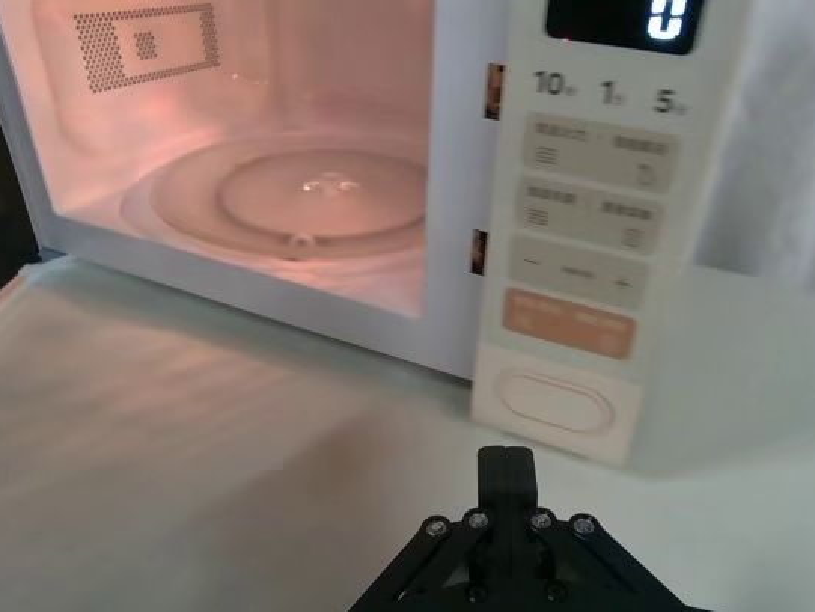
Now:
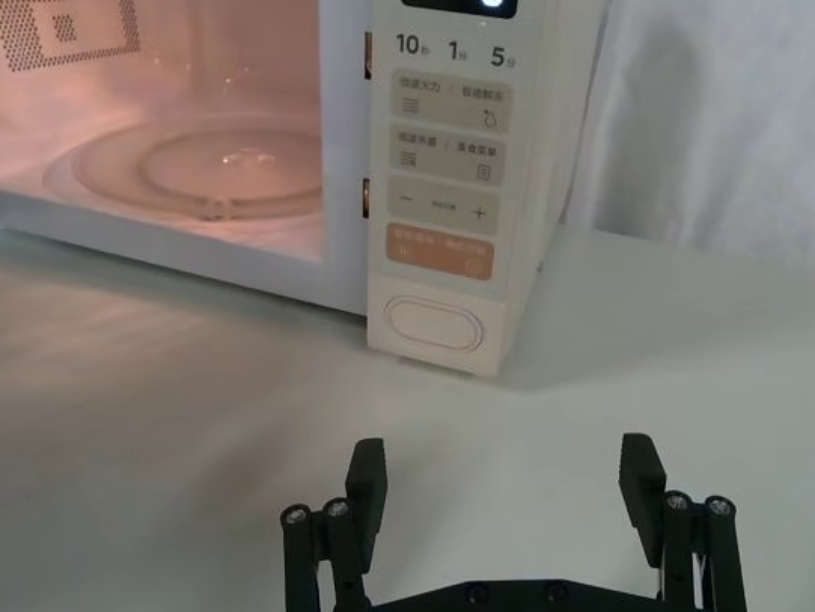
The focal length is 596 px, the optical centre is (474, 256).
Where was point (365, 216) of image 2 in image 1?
[476, 272]
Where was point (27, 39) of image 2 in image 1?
[109, 59]
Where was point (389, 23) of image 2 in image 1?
[527, 57]
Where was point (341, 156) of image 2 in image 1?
[455, 209]
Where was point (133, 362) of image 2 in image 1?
[211, 426]
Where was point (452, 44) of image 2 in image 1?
[606, 85]
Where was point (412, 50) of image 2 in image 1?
[553, 91]
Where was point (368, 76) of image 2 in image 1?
[491, 115]
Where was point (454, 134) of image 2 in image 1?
[598, 192]
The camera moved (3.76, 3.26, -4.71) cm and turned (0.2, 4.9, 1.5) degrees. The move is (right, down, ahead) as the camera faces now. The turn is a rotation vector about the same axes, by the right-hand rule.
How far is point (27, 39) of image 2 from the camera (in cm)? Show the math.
Same point in image 1: (109, 59)
Lens distortion: small
With the camera's turn undone = (109, 59) rotated by (-0.2, -4.9, -1.5) degrees = (30, 61)
Parallax in y = 61 − 39 = 22 px
Pixels from centre = 61 − 256 = -195 px
Depth = (focal length × move down − pixels from centre × move ahead) ÷ parallax = (596 × 3.26 − (-195) × (-4.71)) ÷ 22 = (1942.96 − 918.45) ÷ 22 = 1024.51 ÷ 22 = 46.6 cm
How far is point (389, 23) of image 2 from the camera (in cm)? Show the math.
Same point in image 1: (527, 57)
Lens distortion: small
With the camera's turn undone = (527, 57) rotated by (-0.2, -4.9, -1.5) degrees = (471, 59)
Parallax in x = 471 − 389 = 82 px
Pixels from centre = 471 − 474 = -3 px
Depth = (focal length × move right − pixels from centre × move ahead) ÷ parallax = (596 × 3.76 − (-3) × (-4.71)) ÷ 82 = (2240.96 − 14.13) ÷ 82 = 2226.83 ÷ 82 = 27.2 cm
